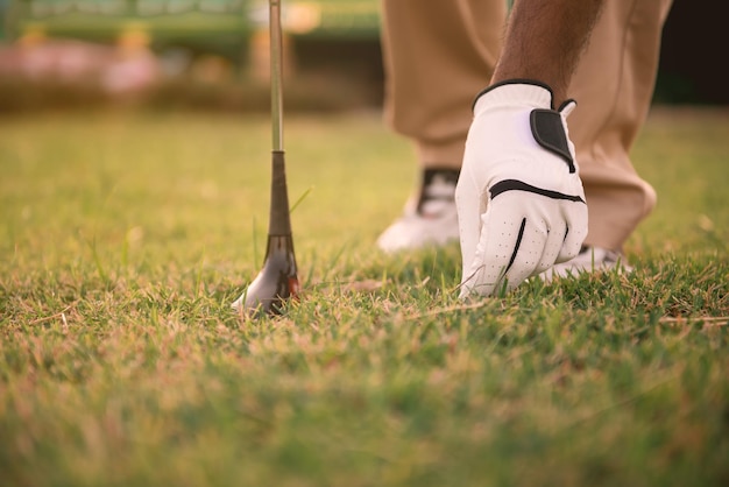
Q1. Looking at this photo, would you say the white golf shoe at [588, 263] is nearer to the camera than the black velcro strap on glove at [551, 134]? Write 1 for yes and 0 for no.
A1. 0

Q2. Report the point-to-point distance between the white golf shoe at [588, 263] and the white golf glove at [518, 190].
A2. 7.7 in

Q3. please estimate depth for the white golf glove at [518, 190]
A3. 32.7 in

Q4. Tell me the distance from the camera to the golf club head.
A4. 34.3 in

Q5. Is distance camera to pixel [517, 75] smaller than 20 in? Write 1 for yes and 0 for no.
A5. 0

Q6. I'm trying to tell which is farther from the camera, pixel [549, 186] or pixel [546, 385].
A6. pixel [549, 186]

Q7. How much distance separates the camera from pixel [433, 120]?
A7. 48.9 in

